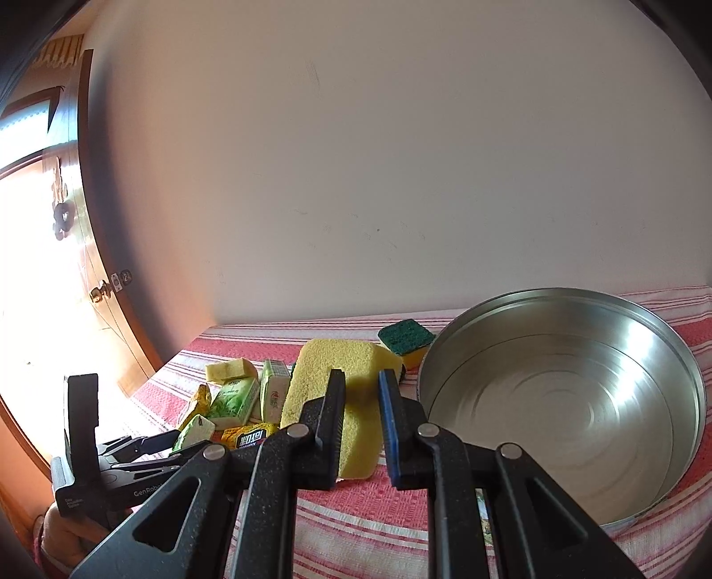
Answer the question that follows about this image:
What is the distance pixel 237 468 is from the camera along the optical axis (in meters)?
0.065

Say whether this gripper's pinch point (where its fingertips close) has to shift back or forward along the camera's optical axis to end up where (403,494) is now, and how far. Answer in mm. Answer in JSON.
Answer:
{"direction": "forward", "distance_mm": 47}

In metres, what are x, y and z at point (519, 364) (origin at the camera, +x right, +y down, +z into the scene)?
(0.179, 0.064, 0.259)

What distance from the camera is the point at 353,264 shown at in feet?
1.446

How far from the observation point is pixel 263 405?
25.3cm

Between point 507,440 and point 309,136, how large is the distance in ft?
1.497

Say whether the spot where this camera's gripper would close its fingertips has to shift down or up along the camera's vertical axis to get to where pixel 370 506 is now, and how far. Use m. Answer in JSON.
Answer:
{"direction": "down", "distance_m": 0.118}

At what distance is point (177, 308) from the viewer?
0.694 m

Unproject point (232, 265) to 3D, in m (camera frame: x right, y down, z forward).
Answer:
(-0.262, -0.086, 0.536)

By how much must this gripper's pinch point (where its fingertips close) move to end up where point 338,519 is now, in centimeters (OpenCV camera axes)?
(-1.5, 12.8, 3.7)

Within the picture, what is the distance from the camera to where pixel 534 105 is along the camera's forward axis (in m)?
0.229

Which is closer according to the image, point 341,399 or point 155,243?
point 341,399

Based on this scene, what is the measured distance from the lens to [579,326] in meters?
0.239

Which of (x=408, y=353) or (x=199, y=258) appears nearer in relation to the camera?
(x=408, y=353)

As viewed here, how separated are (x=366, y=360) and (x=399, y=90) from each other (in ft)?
1.173

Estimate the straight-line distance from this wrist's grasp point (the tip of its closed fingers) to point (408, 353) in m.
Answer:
0.186

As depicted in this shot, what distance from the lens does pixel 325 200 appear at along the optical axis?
40.5 cm

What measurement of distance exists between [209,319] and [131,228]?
0.427m

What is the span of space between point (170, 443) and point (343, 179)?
0.417 m

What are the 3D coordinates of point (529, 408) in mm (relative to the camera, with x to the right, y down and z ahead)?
(161, 95, 207)

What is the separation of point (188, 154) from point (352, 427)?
610 mm

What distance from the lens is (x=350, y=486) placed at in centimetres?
19.4

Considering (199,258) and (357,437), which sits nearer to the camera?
(357,437)

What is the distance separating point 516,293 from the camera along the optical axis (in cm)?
26.7

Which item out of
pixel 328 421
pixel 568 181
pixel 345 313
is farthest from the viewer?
pixel 345 313

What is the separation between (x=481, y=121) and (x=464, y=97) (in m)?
0.040

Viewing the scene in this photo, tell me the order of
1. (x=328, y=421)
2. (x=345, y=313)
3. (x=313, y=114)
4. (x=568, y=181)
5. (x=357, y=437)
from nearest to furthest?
1. (x=328, y=421)
2. (x=357, y=437)
3. (x=568, y=181)
4. (x=313, y=114)
5. (x=345, y=313)
